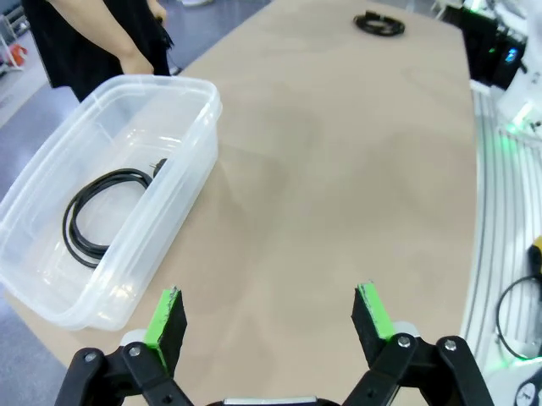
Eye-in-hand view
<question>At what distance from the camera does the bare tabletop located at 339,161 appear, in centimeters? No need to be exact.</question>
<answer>44 centimeters</answer>
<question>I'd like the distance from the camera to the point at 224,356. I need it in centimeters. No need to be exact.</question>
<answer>30 centimeters</answer>
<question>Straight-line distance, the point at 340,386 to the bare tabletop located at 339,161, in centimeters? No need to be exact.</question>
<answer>30 centimeters</answer>
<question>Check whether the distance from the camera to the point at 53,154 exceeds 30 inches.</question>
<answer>no</answer>
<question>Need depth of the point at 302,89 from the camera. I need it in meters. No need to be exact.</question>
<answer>0.54 meters</answer>
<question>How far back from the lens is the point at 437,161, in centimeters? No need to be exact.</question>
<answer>43 centimeters</answer>
